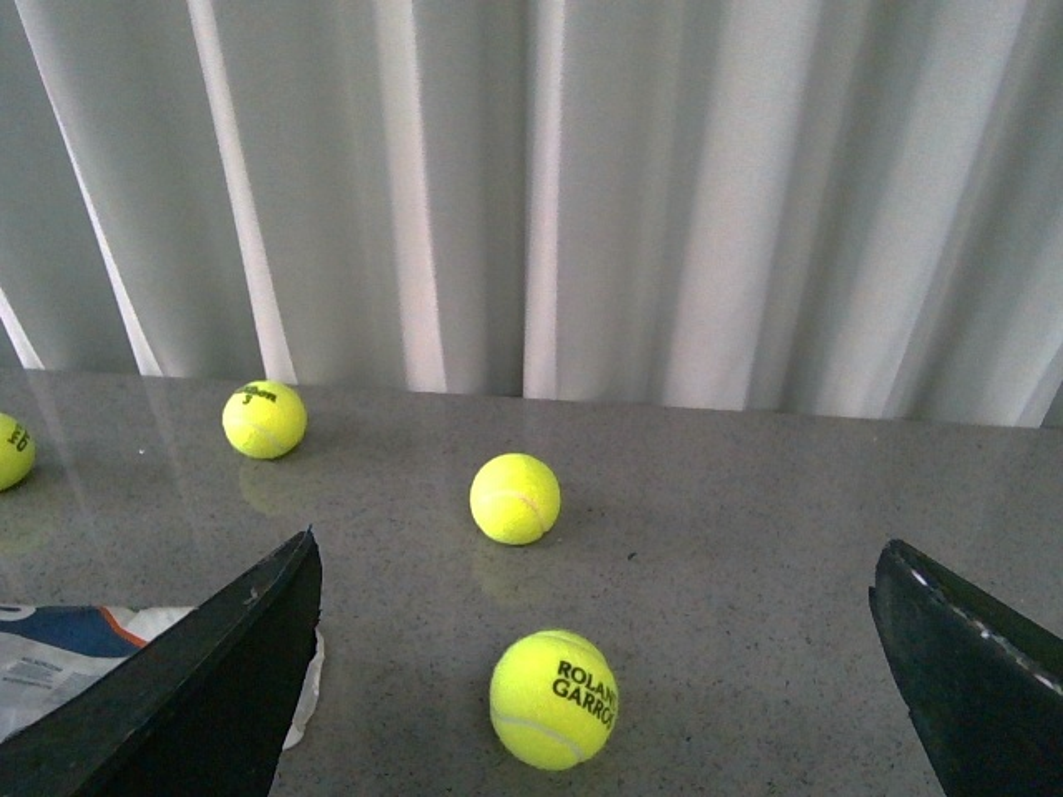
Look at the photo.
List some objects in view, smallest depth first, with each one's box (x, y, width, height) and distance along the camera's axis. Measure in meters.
yellow tennis ball: [490, 629, 130, 141]; 0.329 m
white and blue plastic bag: [0, 604, 324, 145]; 0.358 m
yellow tennis ball: [470, 453, 91, 92]; 0.474 m
yellow tennis ball: [0, 413, 35, 77]; 0.542 m
yellow tennis ball: [223, 380, 84, 80]; 0.556 m

